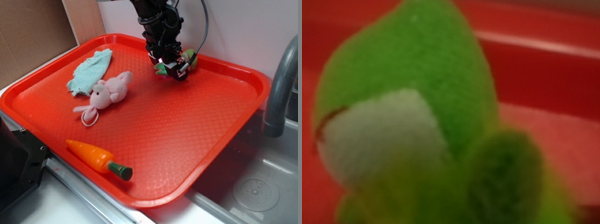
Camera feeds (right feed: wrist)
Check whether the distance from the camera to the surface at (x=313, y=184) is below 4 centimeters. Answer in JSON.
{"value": false}
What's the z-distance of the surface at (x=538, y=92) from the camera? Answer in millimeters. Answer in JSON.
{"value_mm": 74}
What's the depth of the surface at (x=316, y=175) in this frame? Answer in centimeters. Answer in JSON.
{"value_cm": 7.5}
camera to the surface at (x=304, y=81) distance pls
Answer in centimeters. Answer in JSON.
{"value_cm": 8.3}
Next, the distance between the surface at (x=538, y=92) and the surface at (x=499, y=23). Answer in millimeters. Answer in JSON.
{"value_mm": 19}
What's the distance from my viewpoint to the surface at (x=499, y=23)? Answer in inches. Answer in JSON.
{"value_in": 2.8}
